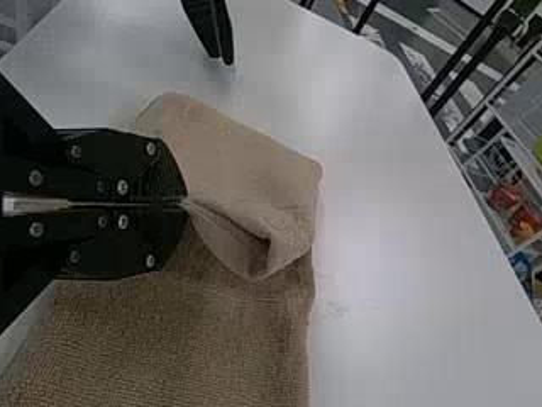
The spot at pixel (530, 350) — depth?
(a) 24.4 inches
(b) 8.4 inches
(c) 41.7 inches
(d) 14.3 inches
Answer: (d) 14.3 inches
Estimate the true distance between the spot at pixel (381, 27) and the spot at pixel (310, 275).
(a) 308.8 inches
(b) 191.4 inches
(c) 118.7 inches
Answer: (b) 191.4 inches
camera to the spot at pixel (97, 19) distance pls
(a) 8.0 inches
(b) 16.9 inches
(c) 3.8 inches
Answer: (b) 16.9 inches
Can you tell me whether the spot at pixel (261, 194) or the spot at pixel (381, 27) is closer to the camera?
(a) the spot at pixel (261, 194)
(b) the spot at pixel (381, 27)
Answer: (a) the spot at pixel (261, 194)
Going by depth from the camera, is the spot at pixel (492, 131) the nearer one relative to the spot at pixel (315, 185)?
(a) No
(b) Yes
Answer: (a) No
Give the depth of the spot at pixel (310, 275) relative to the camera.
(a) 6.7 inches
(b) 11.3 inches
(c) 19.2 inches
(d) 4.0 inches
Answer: (b) 11.3 inches
